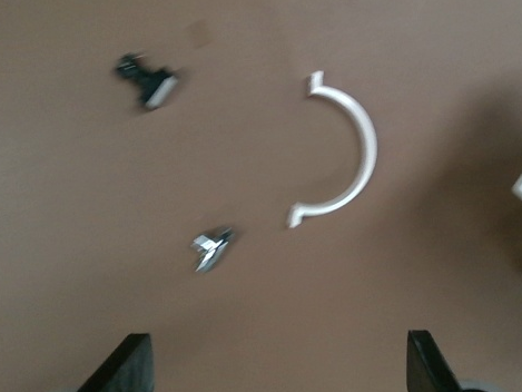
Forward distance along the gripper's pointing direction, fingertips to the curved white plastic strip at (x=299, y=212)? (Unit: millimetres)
about 385 millimetres
